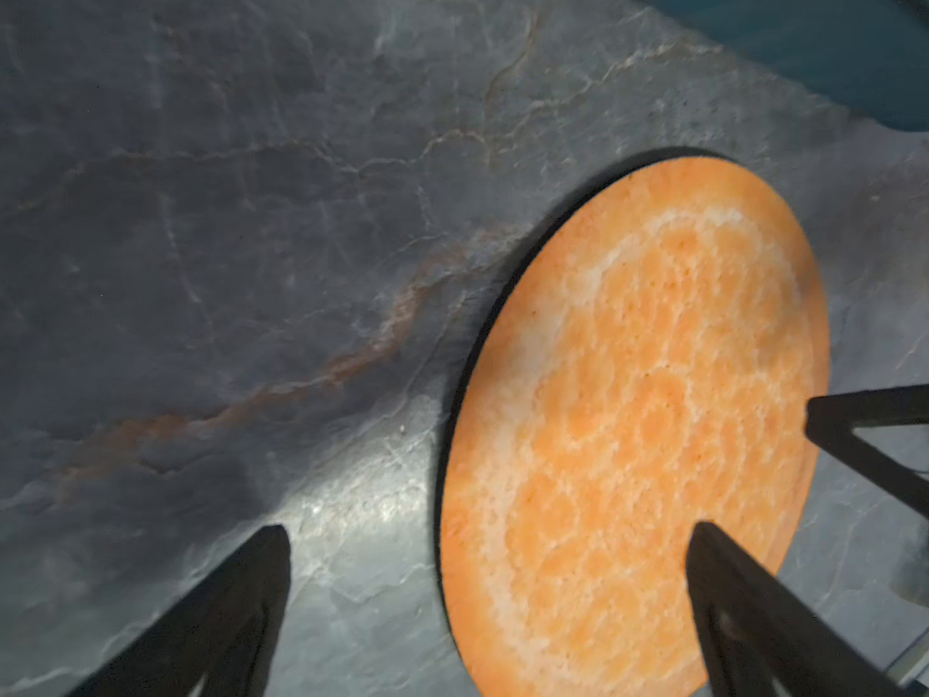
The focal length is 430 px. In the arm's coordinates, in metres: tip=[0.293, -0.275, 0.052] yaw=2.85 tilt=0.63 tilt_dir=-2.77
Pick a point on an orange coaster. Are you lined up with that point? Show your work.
Orange coaster: at (650, 370)
Spot straight below the gripper: (415, 481)
Gap right in the image ≈ 0.087 m
Gap up in the image ≈ 0.022 m
Image right, in the arm's axes = (cos(yaw), sin(yaw)) = (cos(2.85), sin(2.85)) = (-0.958, 0.287)
Image up, in the arm's axes = (-sin(yaw), cos(yaw)) = (-0.287, -0.958)
Move = gap right × image right + gap up × image up = 0.087 × (-0.958, 0.287) + 0.022 × (-0.287, -0.958) = (-0.090, 0.004) m
Target = tip + move = (0.293, -0.275) + (-0.090, 0.004) = (0.203, -0.271) m
Length of the move = √((-0.090)² + 0.004²) = 0.090 m
Lined up (within 0.02 m)? 0.090 ≥ 0.02, so no
